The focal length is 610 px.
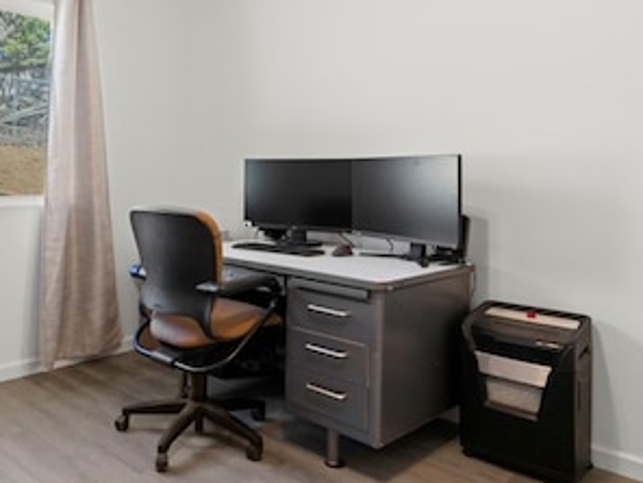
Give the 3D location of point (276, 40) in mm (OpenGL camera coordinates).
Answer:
(-275, 1192, -3518)

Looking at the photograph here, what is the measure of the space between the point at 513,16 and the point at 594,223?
92cm

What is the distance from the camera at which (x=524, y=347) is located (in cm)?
252

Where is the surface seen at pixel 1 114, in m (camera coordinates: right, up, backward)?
(-1.75, 0.69, -3.00)

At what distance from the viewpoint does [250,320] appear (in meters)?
2.44

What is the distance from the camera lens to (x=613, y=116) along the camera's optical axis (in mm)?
2579

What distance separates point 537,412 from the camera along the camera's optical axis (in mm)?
2518

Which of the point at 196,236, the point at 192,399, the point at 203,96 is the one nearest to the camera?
the point at 196,236

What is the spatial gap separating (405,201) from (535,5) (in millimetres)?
974

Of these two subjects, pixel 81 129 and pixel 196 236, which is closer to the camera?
pixel 196 236

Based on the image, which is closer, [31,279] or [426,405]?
[426,405]

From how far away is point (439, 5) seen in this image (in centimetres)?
293

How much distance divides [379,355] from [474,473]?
0.62 meters

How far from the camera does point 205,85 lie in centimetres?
388

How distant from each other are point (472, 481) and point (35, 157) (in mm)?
2602

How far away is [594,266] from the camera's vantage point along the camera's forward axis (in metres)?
2.68

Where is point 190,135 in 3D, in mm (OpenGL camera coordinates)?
(-904, 719, -3999)

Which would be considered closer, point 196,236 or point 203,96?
point 196,236

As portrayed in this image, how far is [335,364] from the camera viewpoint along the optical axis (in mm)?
2468

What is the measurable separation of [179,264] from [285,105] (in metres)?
1.56

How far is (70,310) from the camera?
3223mm

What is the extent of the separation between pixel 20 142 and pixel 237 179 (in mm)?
1329

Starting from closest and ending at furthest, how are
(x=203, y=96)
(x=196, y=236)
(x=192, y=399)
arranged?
(x=196, y=236) < (x=192, y=399) < (x=203, y=96)
